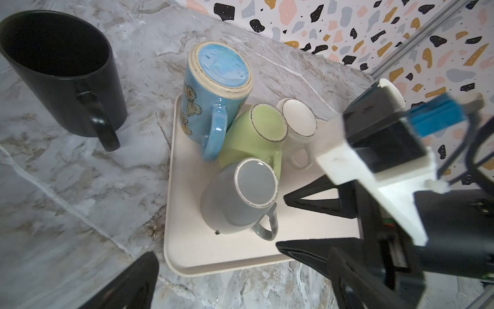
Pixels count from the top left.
<question>Judging by the camera image, is 'the gripper is not to the right of the white mug near (298,126)' false or true?</question>
<answer>true</answer>
<question>If a laser pointer's dot moved from the white mug near (298,126) to the blue butterfly mug near (213,88) on a screen displaying this picture, would it travel right or left?</question>
<answer>left</answer>
